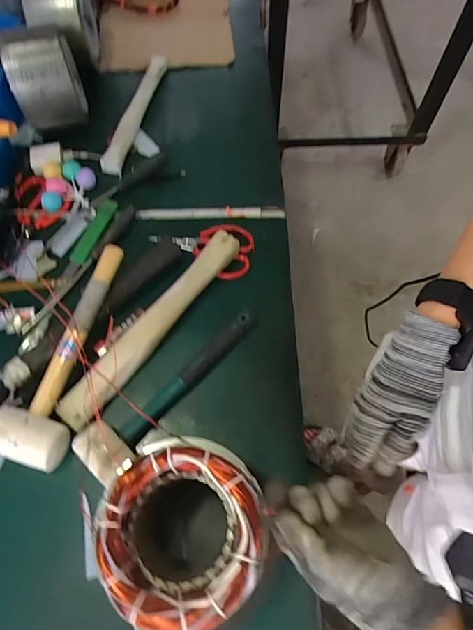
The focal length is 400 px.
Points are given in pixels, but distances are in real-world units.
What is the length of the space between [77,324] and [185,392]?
0.17 metres

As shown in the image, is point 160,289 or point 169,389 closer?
point 169,389

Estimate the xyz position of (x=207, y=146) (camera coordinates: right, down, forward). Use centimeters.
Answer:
(-5.2, -30.4, 72.1)

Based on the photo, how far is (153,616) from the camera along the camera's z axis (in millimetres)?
295

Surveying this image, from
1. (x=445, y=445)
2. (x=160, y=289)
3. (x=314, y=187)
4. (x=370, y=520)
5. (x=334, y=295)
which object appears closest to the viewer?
(x=370, y=520)

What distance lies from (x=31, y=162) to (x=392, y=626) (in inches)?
30.13

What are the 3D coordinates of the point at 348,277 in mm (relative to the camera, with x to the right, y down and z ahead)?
(403, -134, 1440)

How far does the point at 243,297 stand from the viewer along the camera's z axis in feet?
1.94

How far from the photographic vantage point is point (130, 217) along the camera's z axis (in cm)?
63.4

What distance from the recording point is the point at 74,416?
0.49m

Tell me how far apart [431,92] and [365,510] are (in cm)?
140.0

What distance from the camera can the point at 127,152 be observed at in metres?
0.69

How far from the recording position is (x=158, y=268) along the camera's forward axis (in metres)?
0.58

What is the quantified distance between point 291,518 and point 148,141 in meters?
0.63

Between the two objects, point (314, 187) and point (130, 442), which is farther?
point (314, 187)

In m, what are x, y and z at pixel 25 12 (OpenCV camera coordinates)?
(-0.358, -0.514, 0.679)

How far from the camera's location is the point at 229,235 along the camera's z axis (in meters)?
0.59

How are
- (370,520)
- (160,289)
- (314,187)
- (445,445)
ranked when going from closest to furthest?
(370,520)
(445,445)
(160,289)
(314,187)

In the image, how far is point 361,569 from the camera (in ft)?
0.94

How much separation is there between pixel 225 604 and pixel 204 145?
26.40 inches

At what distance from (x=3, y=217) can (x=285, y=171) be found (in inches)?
47.23

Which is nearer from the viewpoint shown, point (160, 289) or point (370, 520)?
point (370, 520)

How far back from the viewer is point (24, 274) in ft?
2.02
